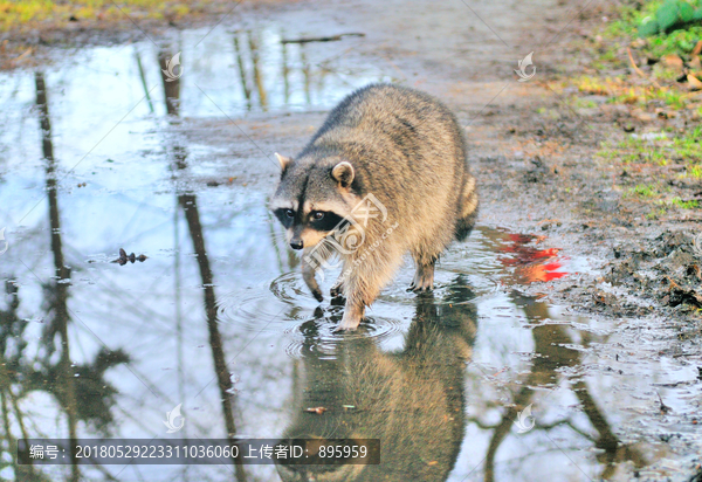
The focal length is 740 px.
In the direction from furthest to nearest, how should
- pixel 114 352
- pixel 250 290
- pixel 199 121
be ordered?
pixel 199 121, pixel 250 290, pixel 114 352

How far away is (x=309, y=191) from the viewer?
479 centimetres

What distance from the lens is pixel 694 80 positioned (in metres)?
10.0

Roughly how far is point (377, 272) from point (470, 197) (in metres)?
1.50

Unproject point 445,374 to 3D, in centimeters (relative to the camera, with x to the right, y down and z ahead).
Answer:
(53, 76, 422)

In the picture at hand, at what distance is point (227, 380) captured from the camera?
4.18 meters

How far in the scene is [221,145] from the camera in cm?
922

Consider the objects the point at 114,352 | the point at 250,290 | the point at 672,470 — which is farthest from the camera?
the point at 250,290

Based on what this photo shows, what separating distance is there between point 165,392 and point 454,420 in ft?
5.18

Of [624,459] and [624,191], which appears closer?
[624,459]

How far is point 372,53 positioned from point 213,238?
7123 mm

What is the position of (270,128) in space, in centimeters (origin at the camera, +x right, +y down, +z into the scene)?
(-104, -147, 966)

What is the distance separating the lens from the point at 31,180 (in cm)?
808

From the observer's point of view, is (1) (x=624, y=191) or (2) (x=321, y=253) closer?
(2) (x=321, y=253)

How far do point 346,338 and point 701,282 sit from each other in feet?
7.97

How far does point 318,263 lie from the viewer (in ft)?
17.4

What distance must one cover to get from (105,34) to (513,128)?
9126mm

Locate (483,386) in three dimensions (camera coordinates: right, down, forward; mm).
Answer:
(718, 788, 4023)

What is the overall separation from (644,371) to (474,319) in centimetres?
120

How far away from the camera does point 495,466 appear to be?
333 cm

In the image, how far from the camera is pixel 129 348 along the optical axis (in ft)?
15.1

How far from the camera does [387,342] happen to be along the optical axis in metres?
4.73
